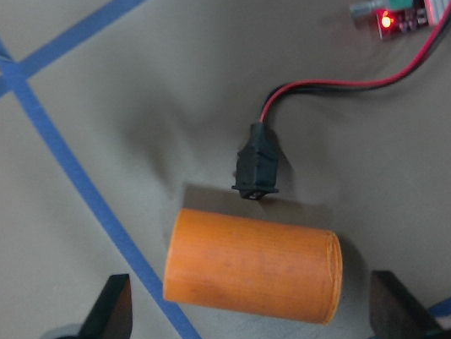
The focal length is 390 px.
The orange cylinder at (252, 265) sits 18.4 centimeters from the camera.
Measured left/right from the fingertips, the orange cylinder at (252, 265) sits 0.4 centimeters to the right.
